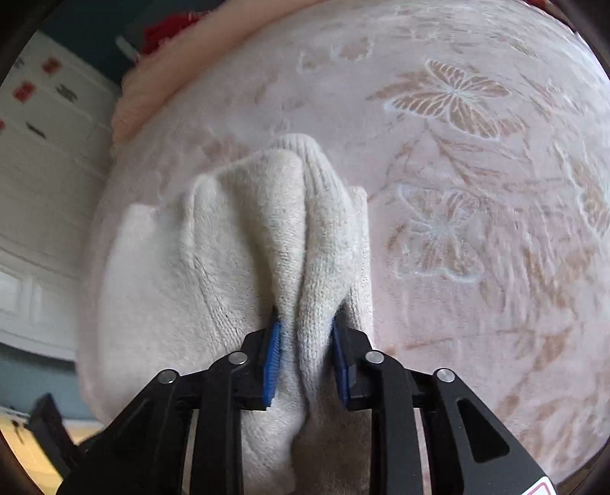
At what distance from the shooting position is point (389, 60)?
196 millimetres

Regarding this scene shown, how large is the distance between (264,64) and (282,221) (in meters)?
0.41

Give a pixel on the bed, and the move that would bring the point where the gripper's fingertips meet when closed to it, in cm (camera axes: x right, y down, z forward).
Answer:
[496,190], offset (12.2, -7.8, -1.7)

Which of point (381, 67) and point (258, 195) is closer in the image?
point (258, 195)

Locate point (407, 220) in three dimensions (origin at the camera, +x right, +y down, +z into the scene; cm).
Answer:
(6.2, -2.1, 13.6)

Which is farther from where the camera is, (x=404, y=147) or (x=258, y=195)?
(x=404, y=147)

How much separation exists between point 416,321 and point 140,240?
0.22m

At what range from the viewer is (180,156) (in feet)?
1.08

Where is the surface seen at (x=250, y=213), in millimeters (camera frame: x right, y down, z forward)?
(-30, -22, 123)

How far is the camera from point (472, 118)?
13.3cm

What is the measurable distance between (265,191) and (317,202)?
0.03 meters

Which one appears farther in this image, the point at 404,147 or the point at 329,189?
the point at 404,147

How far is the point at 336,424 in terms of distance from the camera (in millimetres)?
94

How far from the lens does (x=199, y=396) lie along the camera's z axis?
6.1 cm

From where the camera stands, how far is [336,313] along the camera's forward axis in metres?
0.10

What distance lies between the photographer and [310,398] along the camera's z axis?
9.6 cm

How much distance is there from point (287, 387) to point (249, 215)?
0.295ft

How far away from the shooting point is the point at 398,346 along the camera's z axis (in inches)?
4.55
